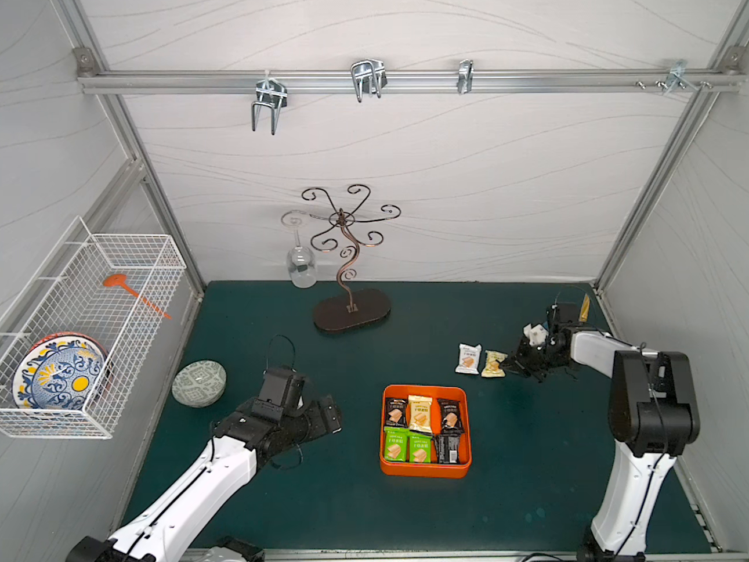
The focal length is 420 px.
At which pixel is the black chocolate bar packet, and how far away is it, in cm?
(448, 440), 89.9 cm
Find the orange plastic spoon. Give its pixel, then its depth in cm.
(115, 279), 78.8 cm
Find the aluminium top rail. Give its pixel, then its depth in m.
(654, 79), 0.811 m
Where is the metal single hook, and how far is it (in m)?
(464, 83), 0.795 m
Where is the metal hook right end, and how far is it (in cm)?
(677, 80), 78.0 cm
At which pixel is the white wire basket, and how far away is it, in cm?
(68, 353), 62.8 cm
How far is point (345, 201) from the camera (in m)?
0.97
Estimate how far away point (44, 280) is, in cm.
69.0
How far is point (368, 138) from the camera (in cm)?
94.8
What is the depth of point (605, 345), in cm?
68.2
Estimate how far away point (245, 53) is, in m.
0.81
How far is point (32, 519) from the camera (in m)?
0.67
